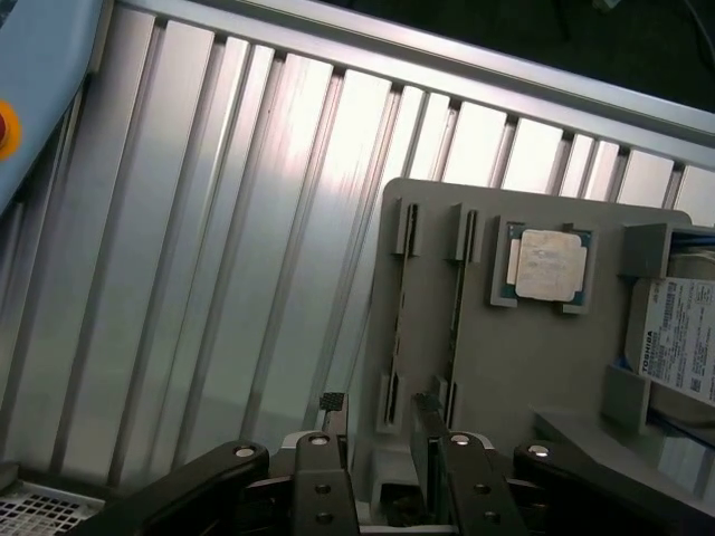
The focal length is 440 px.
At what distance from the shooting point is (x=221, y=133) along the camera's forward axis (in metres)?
0.286

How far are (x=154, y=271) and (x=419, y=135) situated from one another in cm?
19.6

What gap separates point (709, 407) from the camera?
0.216 meters

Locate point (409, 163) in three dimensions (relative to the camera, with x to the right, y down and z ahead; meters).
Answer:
(0.035, -0.073, 0.291)

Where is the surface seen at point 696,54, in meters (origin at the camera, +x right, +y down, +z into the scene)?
(0.900, -0.581, 1.152)

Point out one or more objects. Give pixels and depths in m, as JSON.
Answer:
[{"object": "tray", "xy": [526, 356], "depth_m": 0.290}, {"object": "twin", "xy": [454, 325], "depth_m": 0.279}, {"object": "ram", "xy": [398, 318], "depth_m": 0.280}]

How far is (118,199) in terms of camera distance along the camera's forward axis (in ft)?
0.936

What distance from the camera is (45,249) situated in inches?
11.20

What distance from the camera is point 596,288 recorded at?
0.950ft

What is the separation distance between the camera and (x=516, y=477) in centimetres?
10.3

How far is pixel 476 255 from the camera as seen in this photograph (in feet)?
0.870

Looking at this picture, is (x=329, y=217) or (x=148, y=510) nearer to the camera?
(x=148, y=510)

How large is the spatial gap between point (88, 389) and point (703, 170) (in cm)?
44.1

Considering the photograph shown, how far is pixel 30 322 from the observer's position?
286mm

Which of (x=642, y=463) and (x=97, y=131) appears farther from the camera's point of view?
(x=97, y=131)

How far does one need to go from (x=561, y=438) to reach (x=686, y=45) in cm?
135.9

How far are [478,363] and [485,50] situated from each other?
20.7cm
